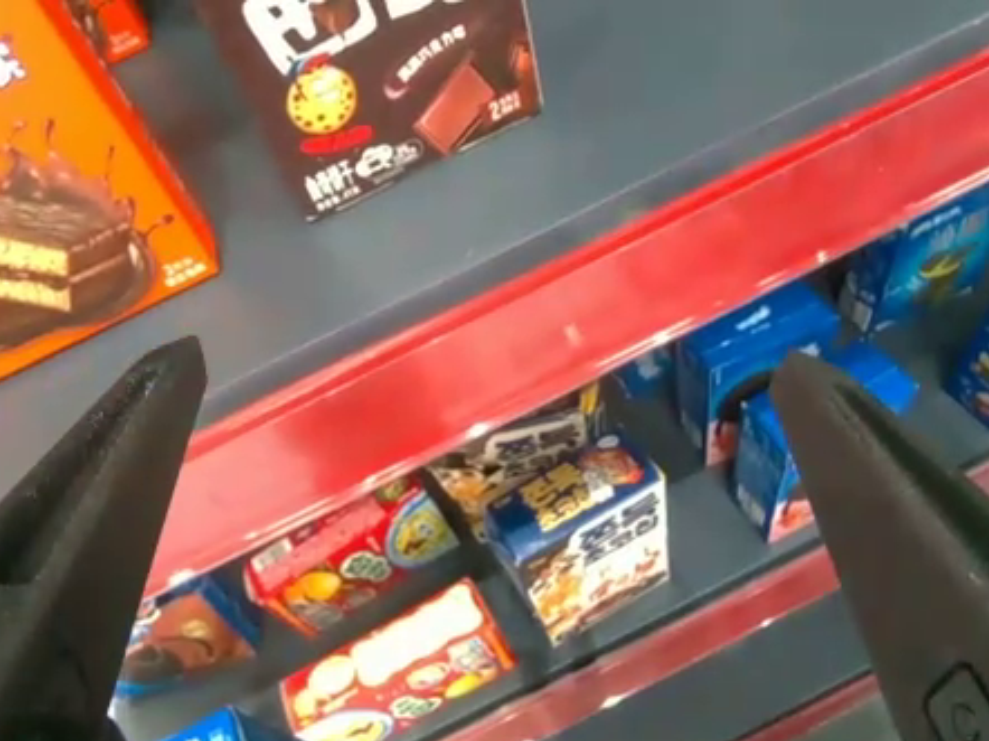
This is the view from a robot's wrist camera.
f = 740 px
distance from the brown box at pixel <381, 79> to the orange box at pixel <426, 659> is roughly 14.9 inches
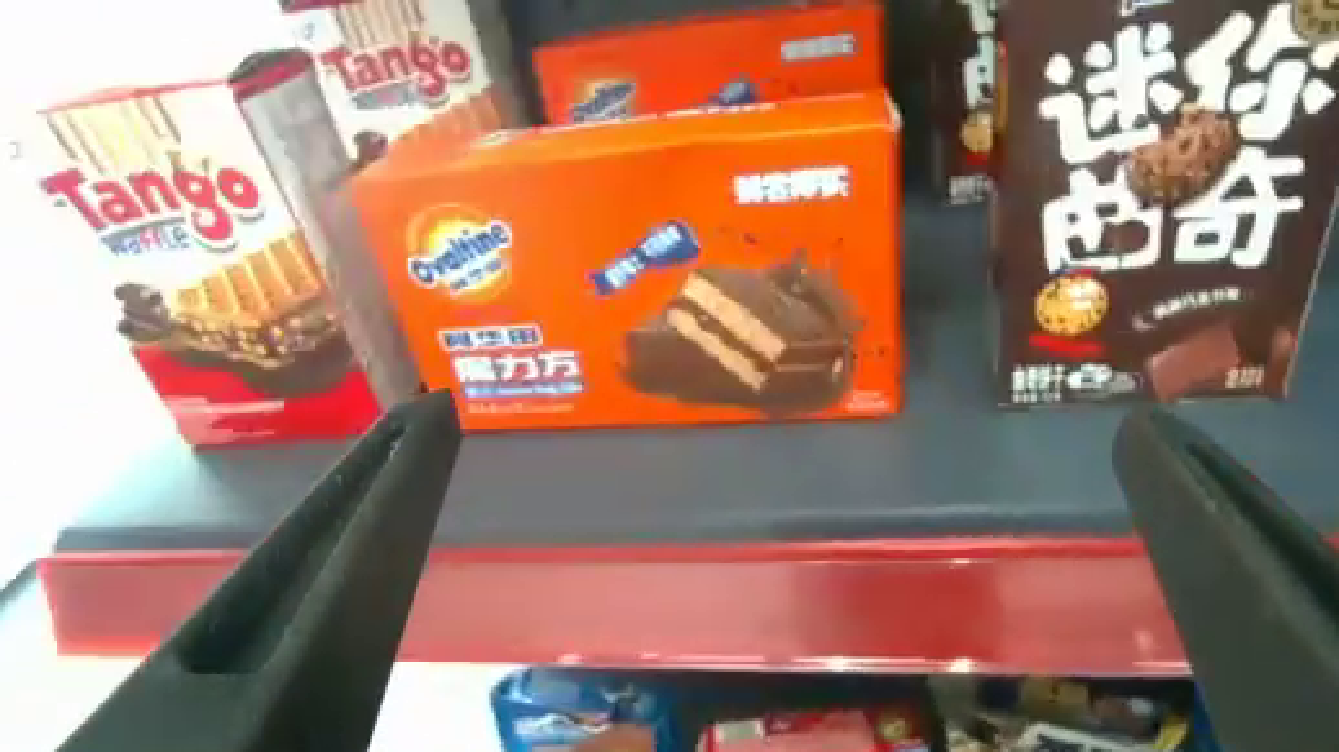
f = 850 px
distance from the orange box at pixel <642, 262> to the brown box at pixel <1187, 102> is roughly 6.3 inches
